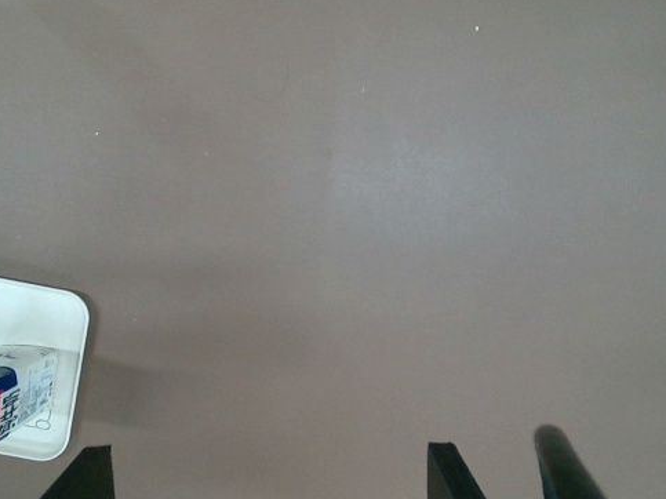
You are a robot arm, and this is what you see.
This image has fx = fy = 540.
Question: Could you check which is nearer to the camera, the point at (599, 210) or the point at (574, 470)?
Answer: The point at (574, 470).

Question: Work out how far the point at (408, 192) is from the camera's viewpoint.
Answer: 60.6 cm.

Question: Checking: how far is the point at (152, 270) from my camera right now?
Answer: 60.6 cm.

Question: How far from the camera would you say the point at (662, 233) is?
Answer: 61.2 cm.

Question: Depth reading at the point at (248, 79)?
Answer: 59.5 cm.

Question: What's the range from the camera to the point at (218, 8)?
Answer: 58.9 cm.

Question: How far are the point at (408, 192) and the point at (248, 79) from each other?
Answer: 21.9 cm.

